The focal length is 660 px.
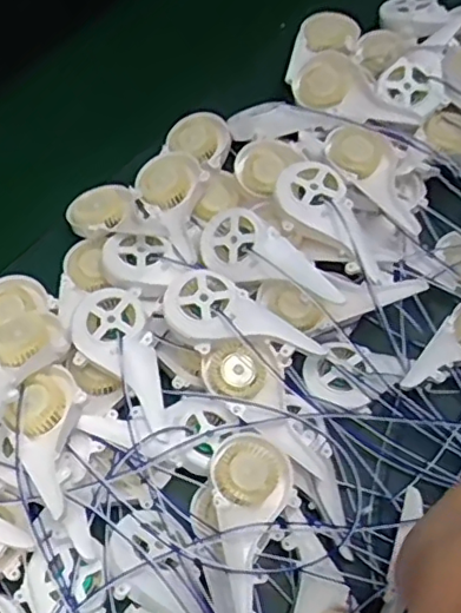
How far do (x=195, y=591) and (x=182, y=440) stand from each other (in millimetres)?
78

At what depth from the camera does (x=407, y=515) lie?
1.175ft

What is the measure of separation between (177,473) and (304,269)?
0.452 feet

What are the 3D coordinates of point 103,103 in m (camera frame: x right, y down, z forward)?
(-0.242, -0.381, 1.273)

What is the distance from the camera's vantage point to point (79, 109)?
127.1 cm

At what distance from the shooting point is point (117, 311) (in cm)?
36.9

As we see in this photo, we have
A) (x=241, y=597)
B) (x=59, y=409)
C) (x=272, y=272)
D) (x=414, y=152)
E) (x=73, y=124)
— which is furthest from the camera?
(x=73, y=124)

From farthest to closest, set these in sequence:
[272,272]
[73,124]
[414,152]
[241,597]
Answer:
[73,124] > [414,152] > [272,272] > [241,597]

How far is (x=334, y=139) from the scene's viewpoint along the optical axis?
0.43 m

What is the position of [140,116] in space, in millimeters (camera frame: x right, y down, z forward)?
(-166, -347, 1239)

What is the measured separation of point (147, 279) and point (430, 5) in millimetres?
330

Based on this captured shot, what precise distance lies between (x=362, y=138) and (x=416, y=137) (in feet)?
0.15

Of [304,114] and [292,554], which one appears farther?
[304,114]

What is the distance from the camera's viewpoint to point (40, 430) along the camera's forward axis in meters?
0.34

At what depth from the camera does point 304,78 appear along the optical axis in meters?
0.46

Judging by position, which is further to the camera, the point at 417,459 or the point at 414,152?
the point at 414,152

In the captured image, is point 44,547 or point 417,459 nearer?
point 44,547

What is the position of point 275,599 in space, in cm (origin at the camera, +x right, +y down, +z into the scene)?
(2.4, 15.3, 33.3)

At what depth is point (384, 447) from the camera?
37.3 cm

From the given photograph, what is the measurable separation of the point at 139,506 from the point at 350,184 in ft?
0.76

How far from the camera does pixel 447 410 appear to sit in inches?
15.60

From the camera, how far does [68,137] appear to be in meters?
1.31

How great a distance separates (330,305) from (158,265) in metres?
0.10
